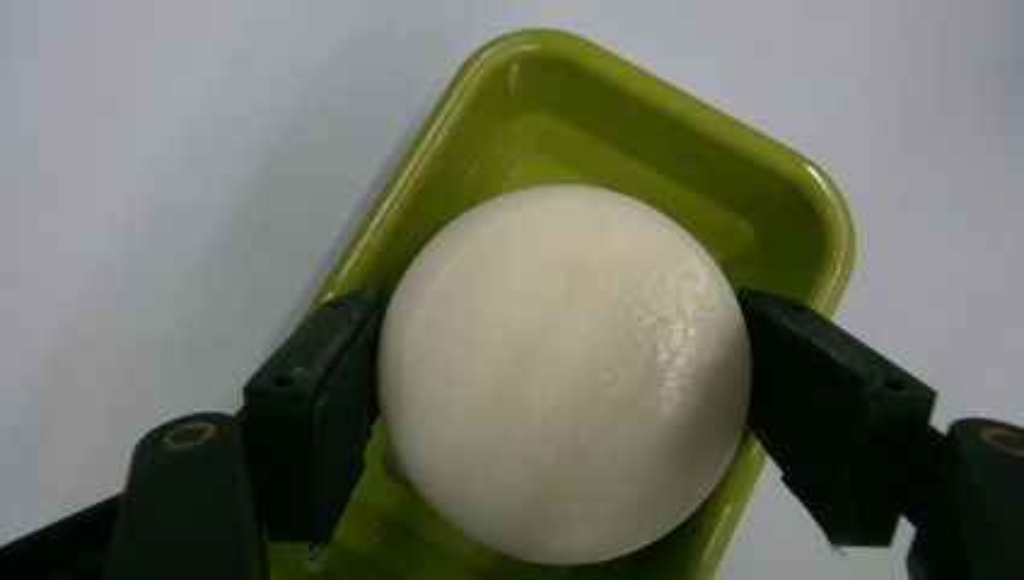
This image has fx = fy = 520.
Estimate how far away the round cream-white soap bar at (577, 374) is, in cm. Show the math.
Actual size ≈ 5.9 cm
Edges: (380, 374), (749, 374)
Size in the image = 749 - 380 = 369 px
Distance from the camera = focal length × actual size / size in the image = 520 × 5.9 / 369 = 8.3 cm
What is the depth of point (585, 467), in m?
0.08
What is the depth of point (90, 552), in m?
0.06
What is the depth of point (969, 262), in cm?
14.9
